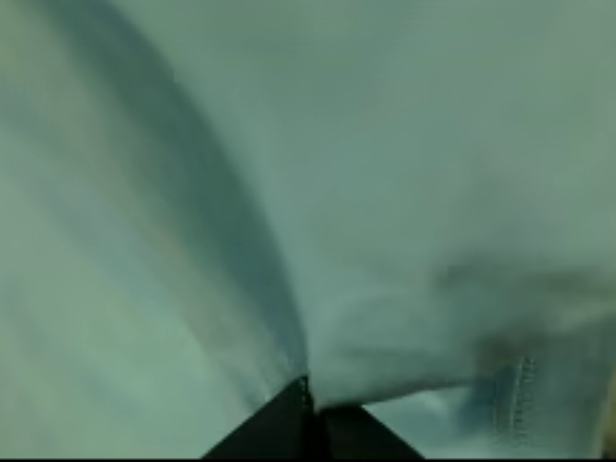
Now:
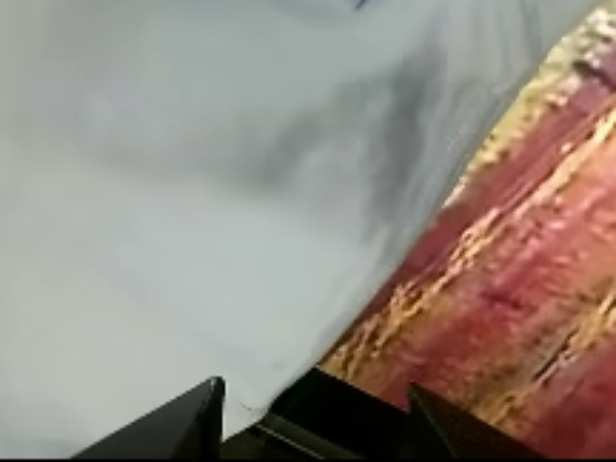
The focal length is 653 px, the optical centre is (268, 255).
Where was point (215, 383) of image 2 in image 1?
on the gripper
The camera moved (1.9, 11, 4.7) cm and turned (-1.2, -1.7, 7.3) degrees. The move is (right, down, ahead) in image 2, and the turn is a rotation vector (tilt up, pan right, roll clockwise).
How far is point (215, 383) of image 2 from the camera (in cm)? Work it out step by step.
Match in image 1: it moves with the camera, so can't triangulate
Depth ≈ 19.0 cm
